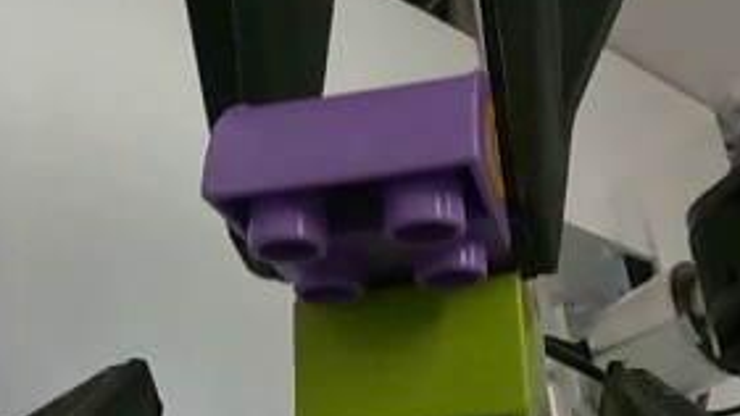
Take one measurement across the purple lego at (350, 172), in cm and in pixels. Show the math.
Real size ≈ 2.4 cm
Opposite edges: (340, 95), (366, 288)
Apparent size = √((366 - 340)² + (288 - 95)²) = 195 px
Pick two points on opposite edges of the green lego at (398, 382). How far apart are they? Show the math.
Real size ≈ 3.0 cm
Opposite edges: (296, 391), (537, 372)
Apparent size = √((537 - 296)² + (391 - 372)²) = 242 px
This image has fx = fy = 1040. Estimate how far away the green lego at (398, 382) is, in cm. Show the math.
Depth = focal length × real size / apparent size = 1040 × 3.0 / 242 = 12.9 cm
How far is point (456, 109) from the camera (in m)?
0.113
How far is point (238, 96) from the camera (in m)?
0.137
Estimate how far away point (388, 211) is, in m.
0.112
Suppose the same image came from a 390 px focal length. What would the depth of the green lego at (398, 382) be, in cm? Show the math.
Depth = focal length × real size / apparent size = 390 × 3.0 / 242 = 4.8 cm
